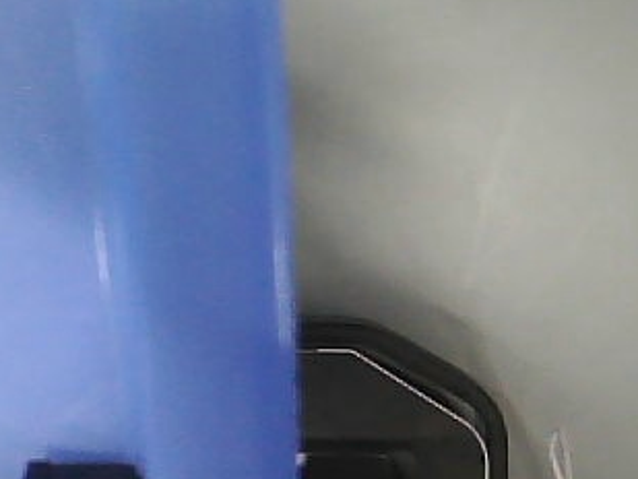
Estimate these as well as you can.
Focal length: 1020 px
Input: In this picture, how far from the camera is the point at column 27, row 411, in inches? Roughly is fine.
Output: 6in
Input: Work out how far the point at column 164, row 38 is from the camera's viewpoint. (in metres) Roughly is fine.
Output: 0.08m
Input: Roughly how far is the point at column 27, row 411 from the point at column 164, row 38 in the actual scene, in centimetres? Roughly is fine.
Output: 9cm
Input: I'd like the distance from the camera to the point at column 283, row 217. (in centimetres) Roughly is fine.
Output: 9cm
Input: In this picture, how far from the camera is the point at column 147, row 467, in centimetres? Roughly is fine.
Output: 10cm
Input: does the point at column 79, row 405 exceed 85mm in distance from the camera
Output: Yes
